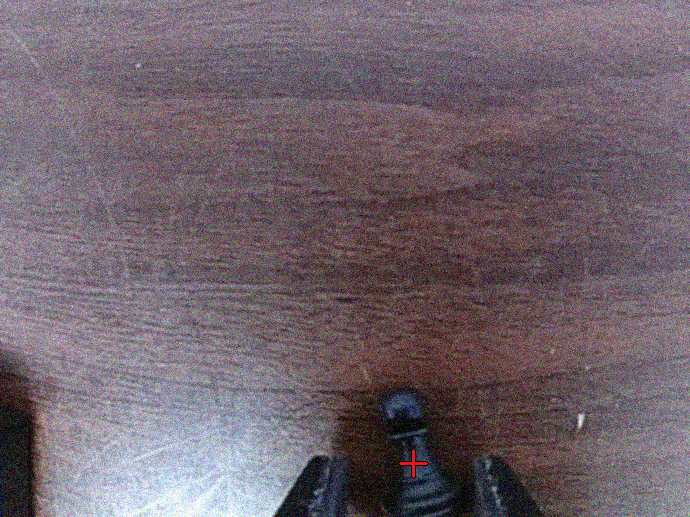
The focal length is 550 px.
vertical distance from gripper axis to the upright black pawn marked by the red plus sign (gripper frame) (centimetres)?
0.3 up
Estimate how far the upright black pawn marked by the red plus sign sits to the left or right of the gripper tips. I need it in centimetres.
0.1 right
